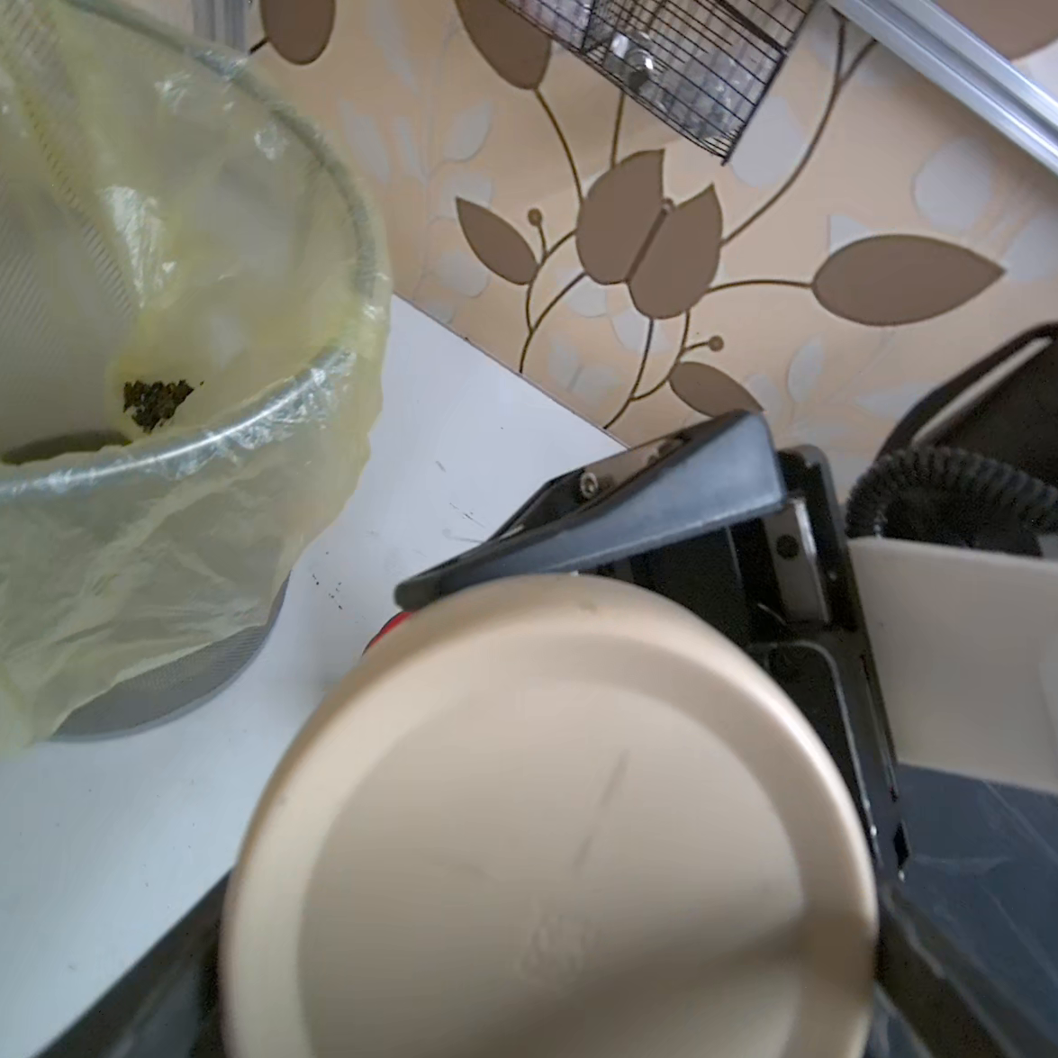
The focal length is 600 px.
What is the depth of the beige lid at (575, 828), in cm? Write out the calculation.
Real span ≈ 7.3 cm
Opposite edges: (250, 828), (859, 828)
Span in pixels = 859 - 250 = 609 px
Distance from the camera = focal length × real span / span in pixels = 600 × 7.3 / 609 = 7.2 cm
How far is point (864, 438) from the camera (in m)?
0.66
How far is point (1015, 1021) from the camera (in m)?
0.06
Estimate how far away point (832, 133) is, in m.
0.50
